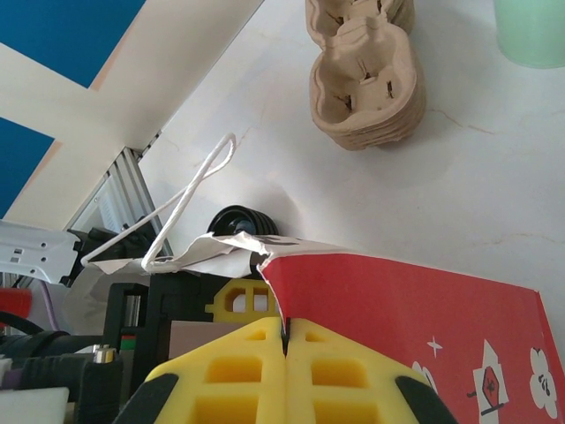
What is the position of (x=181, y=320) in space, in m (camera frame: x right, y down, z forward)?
(-0.041, 0.044, 0.142)

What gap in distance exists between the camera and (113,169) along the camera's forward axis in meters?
0.77

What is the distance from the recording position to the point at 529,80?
1.084 feet

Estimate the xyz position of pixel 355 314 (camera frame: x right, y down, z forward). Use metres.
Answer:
(0.025, 0.034, 0.116)

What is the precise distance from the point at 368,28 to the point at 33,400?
377 mm

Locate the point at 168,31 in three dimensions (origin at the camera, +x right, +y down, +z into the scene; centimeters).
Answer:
(-21.2, -34.0, 64.8)

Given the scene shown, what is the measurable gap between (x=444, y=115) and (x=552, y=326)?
8.71 inches

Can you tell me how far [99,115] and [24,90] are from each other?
4.92 inches

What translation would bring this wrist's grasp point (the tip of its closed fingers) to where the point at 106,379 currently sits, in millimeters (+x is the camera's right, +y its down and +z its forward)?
(-65, 27, 31)

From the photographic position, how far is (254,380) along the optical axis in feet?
0.24

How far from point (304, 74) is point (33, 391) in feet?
1.57

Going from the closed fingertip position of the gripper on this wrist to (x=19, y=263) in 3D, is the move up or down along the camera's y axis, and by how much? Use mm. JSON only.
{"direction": "down", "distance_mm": 29}

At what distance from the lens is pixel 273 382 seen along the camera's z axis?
61 mm

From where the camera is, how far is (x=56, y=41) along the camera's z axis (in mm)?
571

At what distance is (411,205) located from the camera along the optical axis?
0.36 meters

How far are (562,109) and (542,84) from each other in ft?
0.10

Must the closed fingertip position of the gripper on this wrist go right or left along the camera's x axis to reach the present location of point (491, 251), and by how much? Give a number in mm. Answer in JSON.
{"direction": "right", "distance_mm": 189}

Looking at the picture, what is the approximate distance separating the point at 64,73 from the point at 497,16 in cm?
65.5

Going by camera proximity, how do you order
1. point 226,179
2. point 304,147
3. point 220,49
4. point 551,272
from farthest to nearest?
point 220,49 → point 226,179 → point 304,147 → point 551,272

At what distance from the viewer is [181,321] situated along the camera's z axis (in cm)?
14.2

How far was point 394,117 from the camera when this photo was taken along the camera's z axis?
1.020 feet

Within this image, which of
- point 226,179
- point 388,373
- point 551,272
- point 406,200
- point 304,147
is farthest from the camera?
point 226,179

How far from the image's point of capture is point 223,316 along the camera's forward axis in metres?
0.15

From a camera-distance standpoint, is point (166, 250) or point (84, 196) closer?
point (166, 250)

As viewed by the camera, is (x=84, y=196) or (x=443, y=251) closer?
(x=443, y=251)

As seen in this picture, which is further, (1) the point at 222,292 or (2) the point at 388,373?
(1) the point at 222,292

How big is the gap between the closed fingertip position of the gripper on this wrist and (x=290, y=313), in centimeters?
0.6
